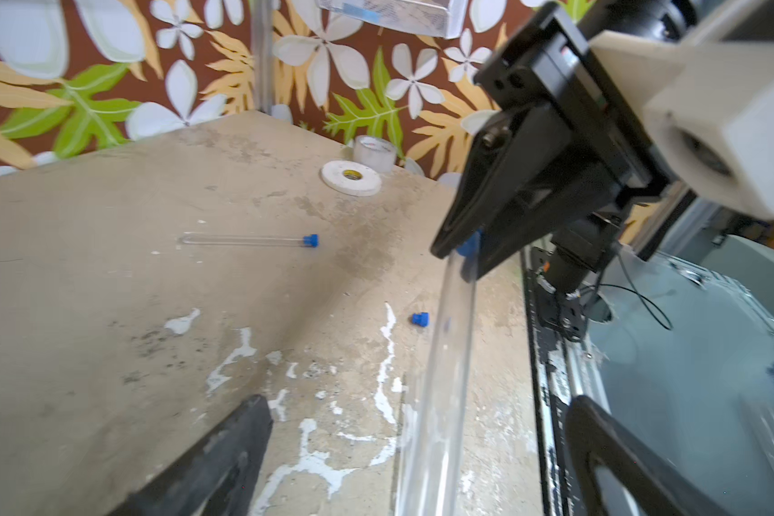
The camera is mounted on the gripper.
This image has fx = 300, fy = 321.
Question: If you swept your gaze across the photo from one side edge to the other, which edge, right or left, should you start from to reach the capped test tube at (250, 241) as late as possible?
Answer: Right

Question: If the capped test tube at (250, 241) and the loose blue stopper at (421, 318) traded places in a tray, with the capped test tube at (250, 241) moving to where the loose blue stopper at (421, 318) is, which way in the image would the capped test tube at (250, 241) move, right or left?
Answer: Right

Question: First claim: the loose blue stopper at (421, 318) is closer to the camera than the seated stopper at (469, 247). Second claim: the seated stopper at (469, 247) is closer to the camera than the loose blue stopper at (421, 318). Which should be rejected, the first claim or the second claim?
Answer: The first claim

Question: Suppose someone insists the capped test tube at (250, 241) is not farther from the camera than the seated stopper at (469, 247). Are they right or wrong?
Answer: Wrong

